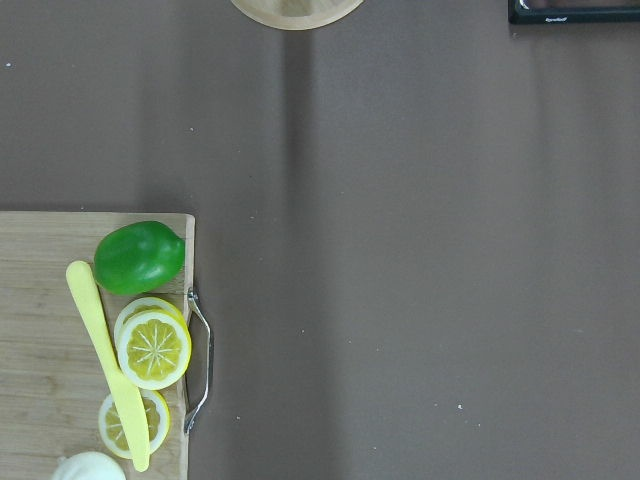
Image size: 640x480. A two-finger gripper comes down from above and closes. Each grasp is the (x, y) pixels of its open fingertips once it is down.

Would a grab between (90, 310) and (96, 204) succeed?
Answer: No

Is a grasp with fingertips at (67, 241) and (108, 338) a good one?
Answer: No

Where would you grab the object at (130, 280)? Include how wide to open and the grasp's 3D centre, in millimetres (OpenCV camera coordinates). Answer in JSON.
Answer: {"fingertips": [[135, 214], [159, 302]], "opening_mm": 71, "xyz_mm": [-134, 16, 358]}

